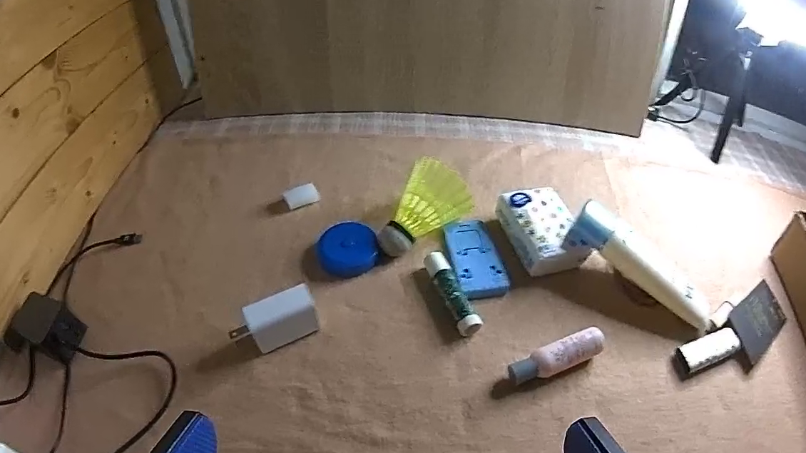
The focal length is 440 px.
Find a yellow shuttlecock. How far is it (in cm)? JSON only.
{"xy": [437, 197], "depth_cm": 34.7}
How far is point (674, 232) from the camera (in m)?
0.371
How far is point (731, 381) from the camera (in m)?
0.274
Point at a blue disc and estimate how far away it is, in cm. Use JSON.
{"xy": [346, 249], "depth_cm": 35.5}
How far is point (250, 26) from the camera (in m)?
0.438
